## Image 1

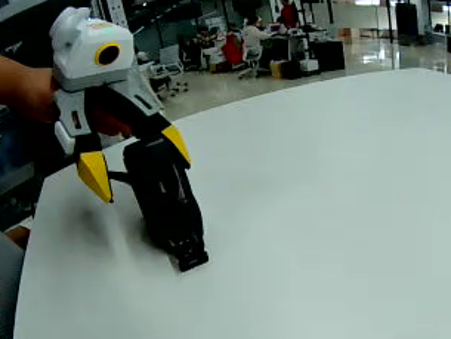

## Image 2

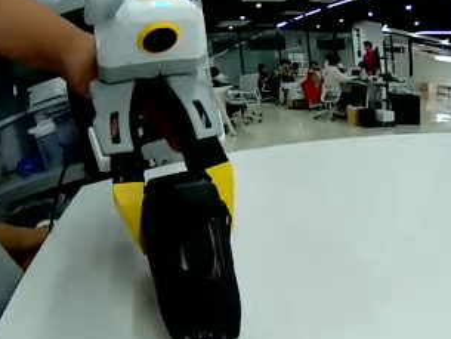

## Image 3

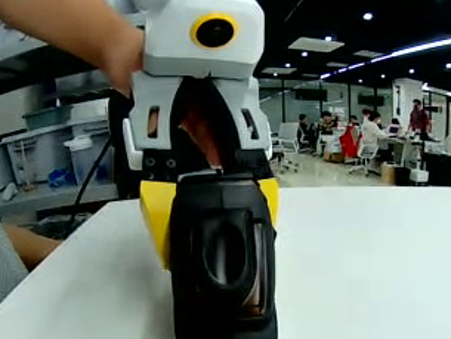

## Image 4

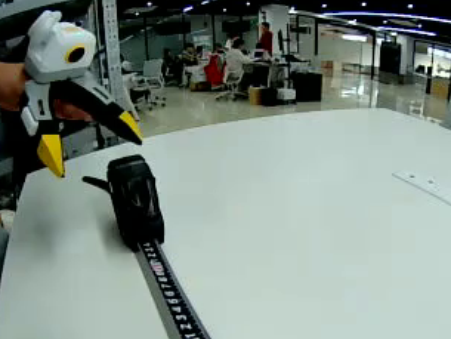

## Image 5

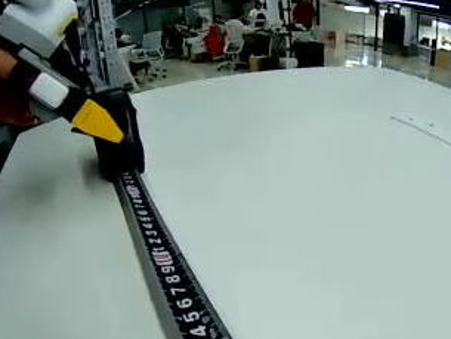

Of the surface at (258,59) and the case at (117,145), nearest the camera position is the case at (117,145).
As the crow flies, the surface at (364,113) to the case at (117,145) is thirty-seven centimetres.
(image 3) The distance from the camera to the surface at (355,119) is five hundred sixty-two centimetres.
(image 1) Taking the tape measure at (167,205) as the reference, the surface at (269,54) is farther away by four hundred sixty-two centimetres.
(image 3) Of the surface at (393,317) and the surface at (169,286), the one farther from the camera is the surface at (169,286).
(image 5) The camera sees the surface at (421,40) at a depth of five hundred one centimetres.
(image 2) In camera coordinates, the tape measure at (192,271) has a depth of fifteen centimetres.
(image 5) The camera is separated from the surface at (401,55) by five hundred twenty-nine centimetres.
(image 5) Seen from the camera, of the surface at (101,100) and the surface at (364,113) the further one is the surface at (364,113).
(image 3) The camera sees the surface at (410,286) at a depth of nineteen centimetres.
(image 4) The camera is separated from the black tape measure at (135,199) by thirty centimetres.
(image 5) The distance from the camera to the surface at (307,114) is forty-five centimetres.
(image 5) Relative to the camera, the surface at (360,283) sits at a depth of sixteen centimetres.
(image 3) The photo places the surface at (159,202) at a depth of seventeen centimetres.
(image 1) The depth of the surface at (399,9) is four hundred ninety-five centimetres.
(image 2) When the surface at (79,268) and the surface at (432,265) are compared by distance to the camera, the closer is the surface at (432,265).
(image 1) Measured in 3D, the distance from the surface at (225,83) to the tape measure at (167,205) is four hundred ninety-one centimetres.
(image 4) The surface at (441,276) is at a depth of twenty-four centimetres.
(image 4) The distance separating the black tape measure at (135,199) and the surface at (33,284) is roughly fourteen centimetres.
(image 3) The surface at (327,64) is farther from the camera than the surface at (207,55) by five hundred sixty-three centimetres.
